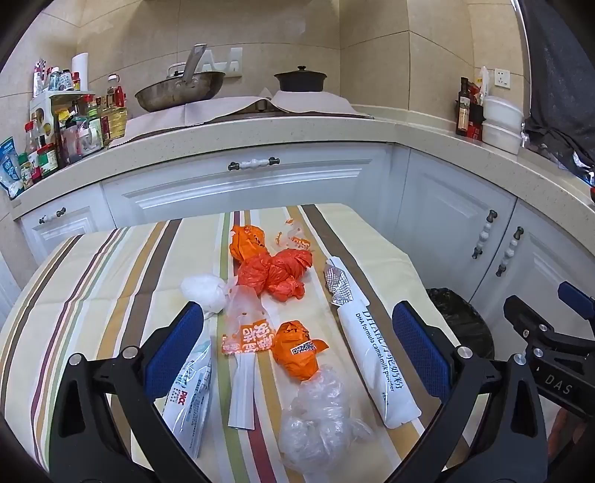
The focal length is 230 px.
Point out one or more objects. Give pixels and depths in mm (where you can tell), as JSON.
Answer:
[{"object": "wok", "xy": [179, 93], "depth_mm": 490}, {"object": "small crumpled orange bag", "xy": [298, 349], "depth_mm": 170}, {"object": "black pot", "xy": [300, 80], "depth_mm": 643}, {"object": "beige counter", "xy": [260, 134], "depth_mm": 460}, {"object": "clear crumpled bag", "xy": [320, 420]}, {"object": "knotted red-orange bag", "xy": [277, 277], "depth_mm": 255}]

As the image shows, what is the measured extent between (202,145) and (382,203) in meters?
0.555

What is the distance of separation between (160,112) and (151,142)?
0.230m

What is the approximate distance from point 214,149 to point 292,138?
0.177 m

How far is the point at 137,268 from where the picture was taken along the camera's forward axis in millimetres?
303

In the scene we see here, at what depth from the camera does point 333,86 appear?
954 millimetres

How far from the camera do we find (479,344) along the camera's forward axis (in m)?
0.360

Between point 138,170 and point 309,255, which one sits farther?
point 138,170

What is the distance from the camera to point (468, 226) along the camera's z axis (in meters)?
0.423

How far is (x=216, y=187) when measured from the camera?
51.2cm

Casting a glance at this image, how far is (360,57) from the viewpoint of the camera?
29.04 inches

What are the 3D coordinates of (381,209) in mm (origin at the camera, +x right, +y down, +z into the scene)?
(274, -102, 717)

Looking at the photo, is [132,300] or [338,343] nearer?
[338,343]

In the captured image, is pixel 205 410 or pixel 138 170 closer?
pixel 205 410

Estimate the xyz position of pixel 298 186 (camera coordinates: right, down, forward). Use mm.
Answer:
(0, -138, 581)

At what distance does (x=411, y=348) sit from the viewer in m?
0.085

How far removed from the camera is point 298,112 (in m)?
0.498

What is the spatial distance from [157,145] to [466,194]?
0.689 metres
